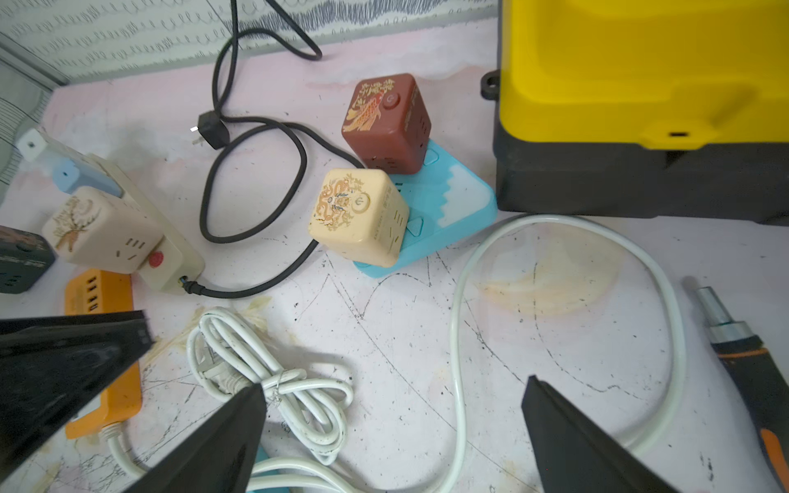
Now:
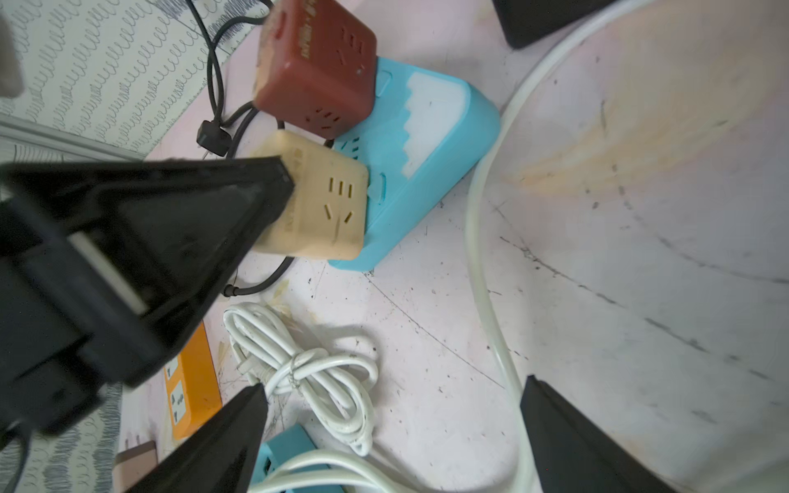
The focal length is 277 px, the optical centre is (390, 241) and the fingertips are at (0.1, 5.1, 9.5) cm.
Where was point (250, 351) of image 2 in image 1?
[222, 358]
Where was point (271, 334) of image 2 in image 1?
[255, 346]
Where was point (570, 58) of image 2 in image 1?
[525, 229]
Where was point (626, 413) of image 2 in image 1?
[513, 446]
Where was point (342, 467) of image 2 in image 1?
[306, 472]
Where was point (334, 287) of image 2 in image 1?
[322, 318]
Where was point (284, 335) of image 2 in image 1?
[264, 349]
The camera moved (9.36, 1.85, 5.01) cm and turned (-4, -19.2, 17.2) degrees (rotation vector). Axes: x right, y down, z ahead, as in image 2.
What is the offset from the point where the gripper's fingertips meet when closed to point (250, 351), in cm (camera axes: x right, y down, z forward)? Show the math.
Same point in image 1: (222, 358)
Lens distortion: small
Without the rotation = (222, 358) rotated by (4, 19.2, -17.2) degrees = (365, 350)
Shift in x = 365 - 250 = 115 px
Pixels from centre = 365 - 390 = -25 px
Depth = (focal length · move right - pixels from centre · move ahead) / shift = (277 · 9.36 - (-25) · 5.01) / 115 = (2592.72 - (-125.25)) / 115 = 2717.97 / 115 = 23.6 cm
Right of the camera ≈ -11.9 cm
Down from the camera ≈ 8.9 cm
Offset = (right, down, depth) - fingertips = (-11.9, 8.9, 23.6) - (0.1, 5.1, 9.5) = (-12.0, 3.8, 14.1) cm
Between the fingers? no
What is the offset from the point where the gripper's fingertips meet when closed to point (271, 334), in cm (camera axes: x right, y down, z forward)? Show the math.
Same point in image 1: (255, 346)
Lens distortion: small
Without the rotation = (255, 346) rotated by (4, 19.2, -17.2) degrees = (387, 336)
Shift in x = 387 - 271 = 116 px
Pixels from centre = 387 - 390 = -3 px
Depth = (focal length · move right - pixels from centre · move ahead) / shift = (277 · 9.36 - (-3) · 5.01) / 116 = (2592.72 - (-15.03)) / 116 = 2607.75 / 116 = 22.5 cm
Right of the camera ≈ -9.7 cm
Down from the camera ≈ 7.0 cm
Offset = (right, down, depth) - fingertips = (-9.7, 7.0, 22.5) - (0.1, 5.1, 9.5) = (-9.8, 1.9, 13.0) cm
Between the fingers? no
